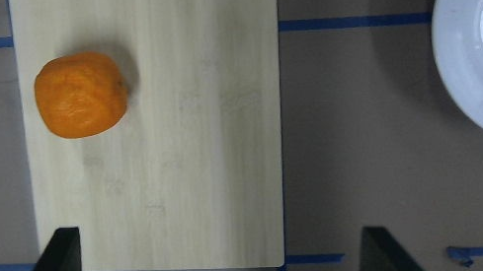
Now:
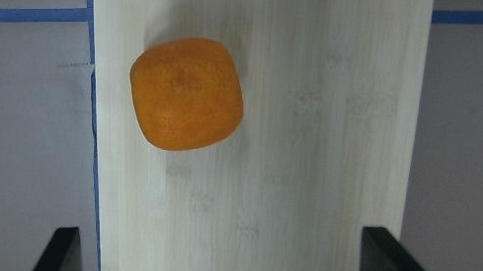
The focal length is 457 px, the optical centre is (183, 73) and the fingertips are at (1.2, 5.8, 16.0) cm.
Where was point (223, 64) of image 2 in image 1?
[100, 69]
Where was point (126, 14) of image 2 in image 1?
[38, 36]
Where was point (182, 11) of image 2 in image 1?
[81, 34]
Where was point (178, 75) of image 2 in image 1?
[64, 78]
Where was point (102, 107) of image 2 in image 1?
[27, 113]
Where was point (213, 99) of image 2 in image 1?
[92, 95]
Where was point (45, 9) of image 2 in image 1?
out of view
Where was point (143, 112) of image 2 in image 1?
[42, 108]
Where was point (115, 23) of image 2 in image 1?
[30, 44]
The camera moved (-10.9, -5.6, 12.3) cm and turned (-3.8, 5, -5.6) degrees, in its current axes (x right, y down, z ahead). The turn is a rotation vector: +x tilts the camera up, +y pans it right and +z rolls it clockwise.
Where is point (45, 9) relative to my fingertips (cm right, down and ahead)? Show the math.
Match in image 1: out of view, so can't triangulate
Estimated depth ≈ 30.1 cm
Right of the camera = (x - centre x) × depth / focal length = (45 - 183) × 30.1 / 457 = -9.1 cm
Down from the camera = (y - centre y) × depth / focal length = (9 - 73) × 30.1 / 457 = -4.2 cm
From the fingertips = (right, down, depth) - fingertips = (-9.1, -4.2, 30.1) - (1.2, 5.8, 16.0) = (-10.3, -10.0, 14.1) cm
Between the fingers? no
